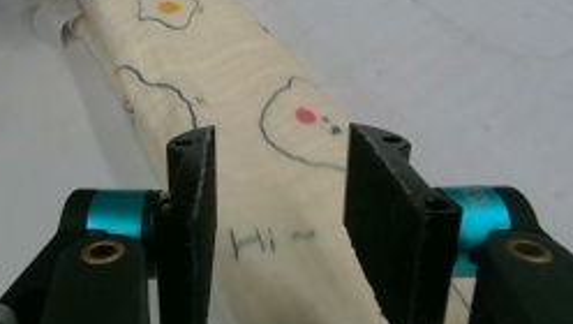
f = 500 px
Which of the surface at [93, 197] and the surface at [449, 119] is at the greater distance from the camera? The surface at [449, 119].
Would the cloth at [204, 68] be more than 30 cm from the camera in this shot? Nope.
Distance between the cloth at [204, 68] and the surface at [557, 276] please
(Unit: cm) Approx. 17.0 cm.
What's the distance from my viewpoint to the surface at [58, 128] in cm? Approx. 23.0 cm.
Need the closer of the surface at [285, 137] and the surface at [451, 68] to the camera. The surface at [285, 137].
